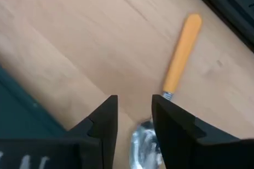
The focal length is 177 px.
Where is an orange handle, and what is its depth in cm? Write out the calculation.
Location: (180, 54)
Edge pixels: (167, 91), (196, 14)
Size in pixels = √((196 − 167)² + (91 − 14)²) = 82 px
Real size ≈ 9.7 cm
Depth = focal length × real size / size in pixels = 177 × 9.7 / 82 = 20.9 cm
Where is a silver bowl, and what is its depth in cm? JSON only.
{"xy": [140, 136], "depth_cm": 20.2}
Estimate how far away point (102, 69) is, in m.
0.206
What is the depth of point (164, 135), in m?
0.083
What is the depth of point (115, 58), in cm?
20.6
